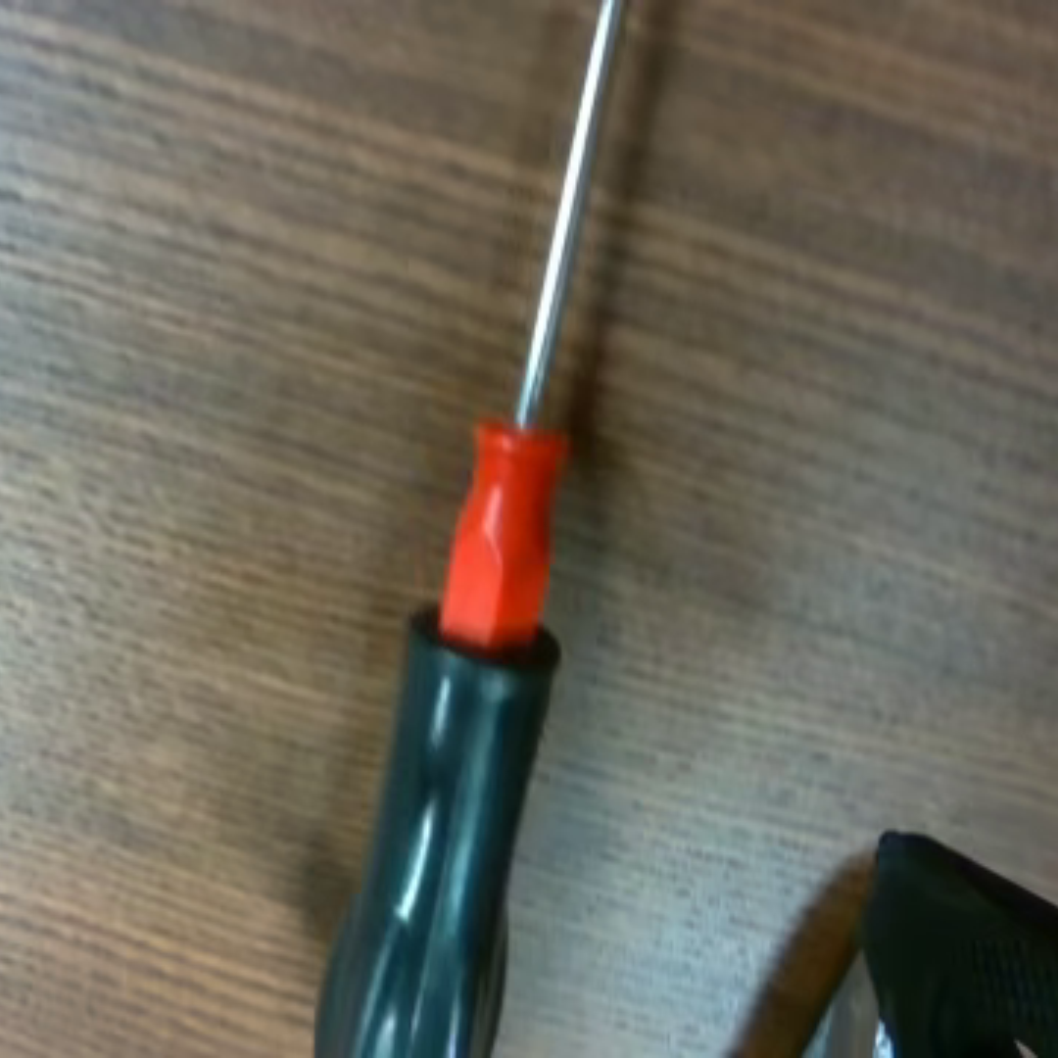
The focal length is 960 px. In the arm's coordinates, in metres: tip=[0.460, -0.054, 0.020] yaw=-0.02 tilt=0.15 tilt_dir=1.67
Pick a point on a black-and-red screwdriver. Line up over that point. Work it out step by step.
Black-and-red screwdriver: pixel (418, 959)
Where the gripper would land: (400, 798)
Gap right in the image ~ 0.002 m
Gap up in the image ~ -0.020 m
Image right, in the arm's axes = (cos(yaw), sin(yaw)) = (cos(-0.02), sin(-0.02)) = (1.000, -0.020)
Image up, in the arm's axes = (-sin(yaw), cos(yaw)) = (0.020, 1.000)
Move = gap right * image right + gap up * image up = 0.002 * (1.000, -0.020) + (-0.020) * (0.020, 1.000) = (0.002, -0.020) m
New position = tip + move = (0.460, -0.054) + (0.002, -0.020) = (0.462, -0.074) m
Length of the move = sqrt(0.002**2 + (-0.020)**2) = 0.02010 m
Lined up before the move (within 0.02 m)? 0.02010 >= 0.02, so no
